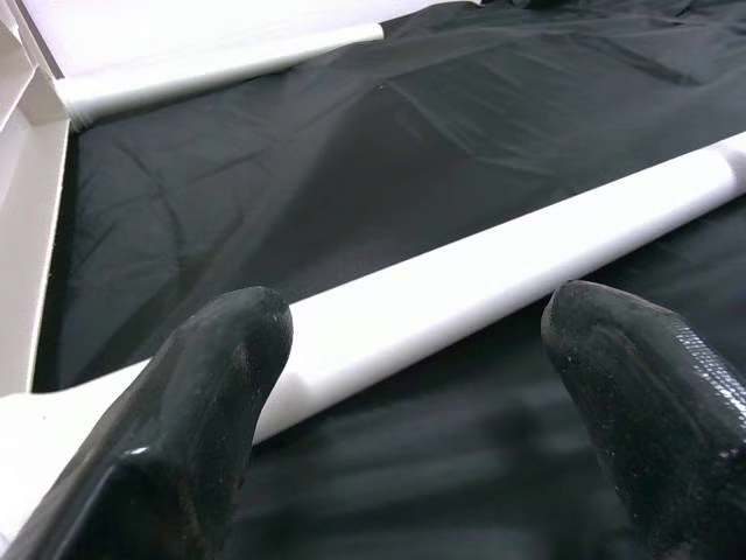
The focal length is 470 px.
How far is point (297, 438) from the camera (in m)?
0.144
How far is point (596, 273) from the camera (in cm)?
19.7
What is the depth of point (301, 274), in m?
0.215
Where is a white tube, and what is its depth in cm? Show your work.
Position in the image: (94, 96)
Edges: (65, 105), (382, 35)
Size in the image = sqrt((382 - 65)^2 + (105 - 35)^2) = 325 px
Real size ≈ 33.9 cm
Depth = focal length * real size / size in the image = 470 * 33.9 / 325 = 49.0 cm
